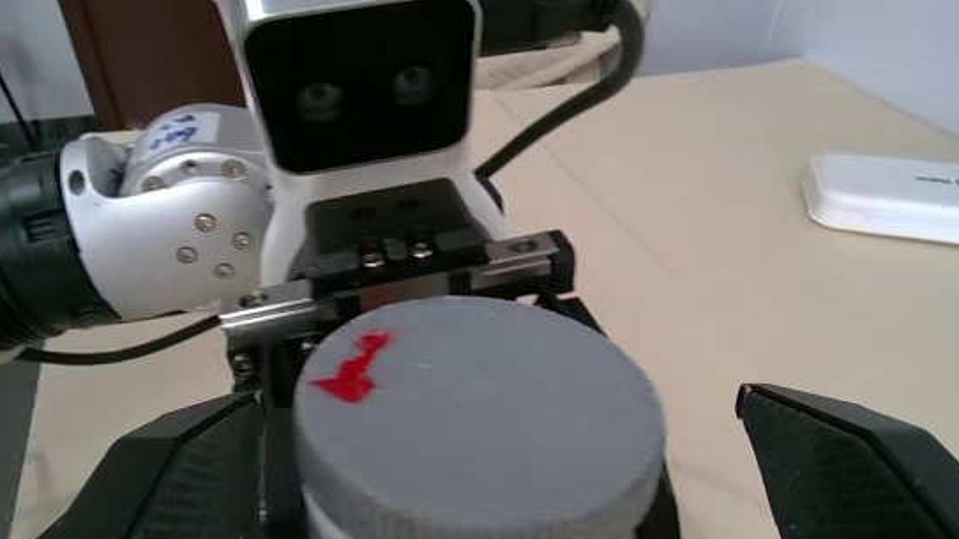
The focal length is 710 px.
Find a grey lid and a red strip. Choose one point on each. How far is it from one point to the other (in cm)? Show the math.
Grey lid: pixel (502, 449), depth ≈ 8.6 cm
Red strip: pixel (352, 382), depth ≈ 9.6 cm
Gap across the image ≈ 2.1 cm
Depth gap = 9.6 − 8.6 = 1.0 cm
Straight-line distance = √(gap across the image² + depth gap²) = √(2.1² + 1.0²) = 2.3 cm
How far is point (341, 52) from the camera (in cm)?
12.6
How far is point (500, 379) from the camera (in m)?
0.097
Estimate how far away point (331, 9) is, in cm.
11.7
